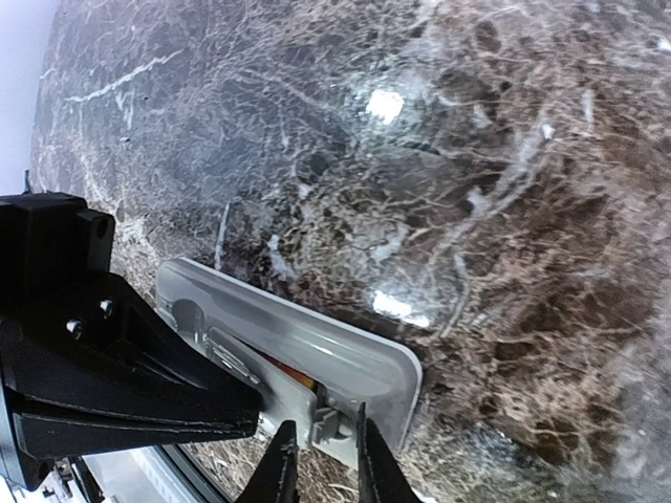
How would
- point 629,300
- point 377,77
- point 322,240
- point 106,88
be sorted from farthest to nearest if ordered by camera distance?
point 106,88 → point 322,240 → point 377,77 → point 629,300

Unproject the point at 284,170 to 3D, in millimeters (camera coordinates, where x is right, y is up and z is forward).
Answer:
(-15, 30, 131)

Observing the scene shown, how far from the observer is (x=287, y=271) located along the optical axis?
0.444 feet

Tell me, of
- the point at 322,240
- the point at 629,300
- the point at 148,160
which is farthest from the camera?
the point at 148,160

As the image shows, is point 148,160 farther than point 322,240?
Yes

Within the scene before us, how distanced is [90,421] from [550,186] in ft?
0.468

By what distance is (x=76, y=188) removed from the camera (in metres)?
0.292

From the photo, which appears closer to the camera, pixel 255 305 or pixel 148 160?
pixel 255 305

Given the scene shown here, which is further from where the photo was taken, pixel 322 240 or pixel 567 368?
pixel 322 240

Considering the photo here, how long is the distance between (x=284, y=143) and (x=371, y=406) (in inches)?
3.78

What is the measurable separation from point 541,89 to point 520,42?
0.049 ft

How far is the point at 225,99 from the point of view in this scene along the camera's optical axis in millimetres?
146

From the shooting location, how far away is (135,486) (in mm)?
323

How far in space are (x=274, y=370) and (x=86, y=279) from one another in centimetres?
7.8

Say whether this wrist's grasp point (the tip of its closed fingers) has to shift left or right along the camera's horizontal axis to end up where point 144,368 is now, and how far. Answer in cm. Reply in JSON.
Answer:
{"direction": "left", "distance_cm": 6.8}

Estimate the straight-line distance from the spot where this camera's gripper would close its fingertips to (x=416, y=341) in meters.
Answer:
0.040

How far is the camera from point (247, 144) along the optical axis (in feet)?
0.461

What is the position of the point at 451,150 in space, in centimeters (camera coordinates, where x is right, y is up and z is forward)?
(3.5, 2.9, 9.4)

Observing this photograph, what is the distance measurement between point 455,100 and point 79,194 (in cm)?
33.6

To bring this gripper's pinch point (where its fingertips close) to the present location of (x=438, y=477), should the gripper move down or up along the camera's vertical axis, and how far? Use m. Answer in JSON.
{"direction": "down", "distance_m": 0.029}

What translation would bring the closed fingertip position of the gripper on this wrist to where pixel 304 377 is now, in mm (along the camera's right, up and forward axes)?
(-7, 12, 16)

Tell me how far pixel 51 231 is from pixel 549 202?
0.485 feet

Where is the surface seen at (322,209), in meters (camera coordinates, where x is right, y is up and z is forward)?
(-0.001, 0.015, 0.123)

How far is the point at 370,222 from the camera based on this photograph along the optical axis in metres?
0.113

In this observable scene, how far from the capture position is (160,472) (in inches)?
9.77

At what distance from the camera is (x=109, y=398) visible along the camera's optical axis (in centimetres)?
8.1

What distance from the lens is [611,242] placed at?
0.234ft
